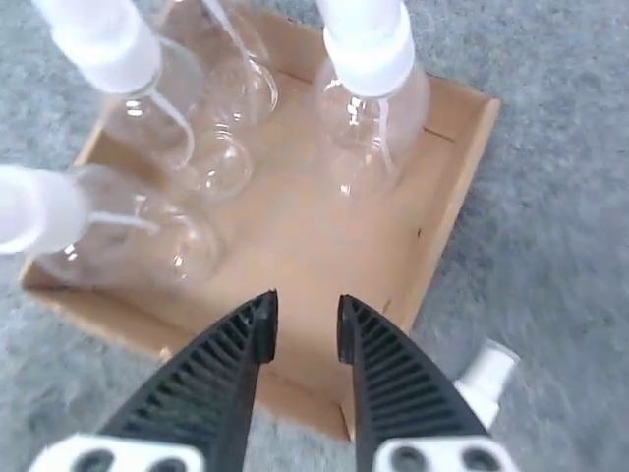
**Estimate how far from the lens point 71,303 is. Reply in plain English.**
The distance from the camera to point 71,303 is 0.202 meters.

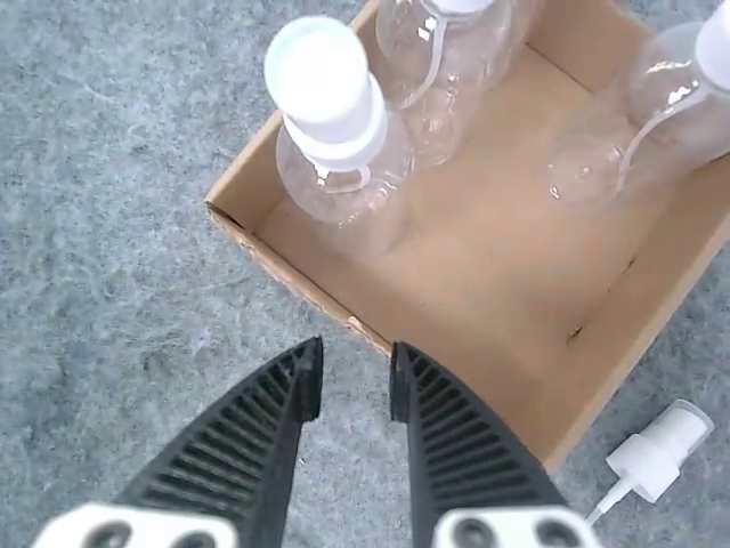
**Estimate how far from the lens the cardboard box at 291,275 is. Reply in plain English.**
The distance from the camera to the cardboard box at 291,275 is 0.192 meters.

